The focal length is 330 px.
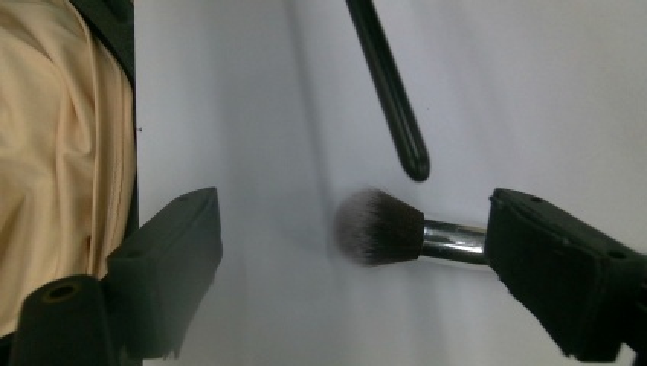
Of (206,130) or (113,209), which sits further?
(113,209)

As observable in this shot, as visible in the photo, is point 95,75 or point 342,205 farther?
point 95,75

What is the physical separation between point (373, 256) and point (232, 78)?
116 mm

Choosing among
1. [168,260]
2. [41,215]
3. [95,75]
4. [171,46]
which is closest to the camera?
[168,260]

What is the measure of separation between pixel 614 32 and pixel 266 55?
166mm

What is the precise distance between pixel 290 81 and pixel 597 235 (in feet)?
0.464

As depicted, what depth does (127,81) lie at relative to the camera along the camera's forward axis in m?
0.249

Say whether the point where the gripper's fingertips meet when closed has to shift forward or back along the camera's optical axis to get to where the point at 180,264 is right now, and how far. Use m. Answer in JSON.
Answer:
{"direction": "back", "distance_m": 0.039}

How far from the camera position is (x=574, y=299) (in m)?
0.066

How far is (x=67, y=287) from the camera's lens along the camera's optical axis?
60 mm

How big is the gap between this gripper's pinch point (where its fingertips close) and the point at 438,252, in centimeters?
5.3

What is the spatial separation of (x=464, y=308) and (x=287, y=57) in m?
0.151

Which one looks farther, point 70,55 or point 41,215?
point 70,55

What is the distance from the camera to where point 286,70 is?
0.172 metres

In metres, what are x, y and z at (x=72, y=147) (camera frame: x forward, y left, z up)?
(0.212, 0.162, 0.023)

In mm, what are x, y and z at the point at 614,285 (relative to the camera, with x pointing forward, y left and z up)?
(60, -53, -19)

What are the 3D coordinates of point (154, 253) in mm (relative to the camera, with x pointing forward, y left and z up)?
(64, 33, -14)

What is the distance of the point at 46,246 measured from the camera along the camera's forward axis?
21.1 centimetres

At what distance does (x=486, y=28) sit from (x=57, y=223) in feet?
0.897

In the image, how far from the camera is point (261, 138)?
0.171 metres

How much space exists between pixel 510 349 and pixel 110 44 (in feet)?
1.095

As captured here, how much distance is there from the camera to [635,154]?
0.148 meters

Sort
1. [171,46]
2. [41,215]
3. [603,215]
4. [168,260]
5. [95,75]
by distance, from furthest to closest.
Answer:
[95,75] → [41,215] → [171,46] → [603,215] → [168,260]

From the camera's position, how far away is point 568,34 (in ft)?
0.511

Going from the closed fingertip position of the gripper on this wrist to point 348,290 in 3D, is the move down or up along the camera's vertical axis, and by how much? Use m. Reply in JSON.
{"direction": "down", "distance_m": 0.045}

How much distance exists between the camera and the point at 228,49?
17.7cm

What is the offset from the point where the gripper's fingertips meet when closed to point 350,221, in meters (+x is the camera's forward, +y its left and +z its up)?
(0.029, -0.003, -0.010)
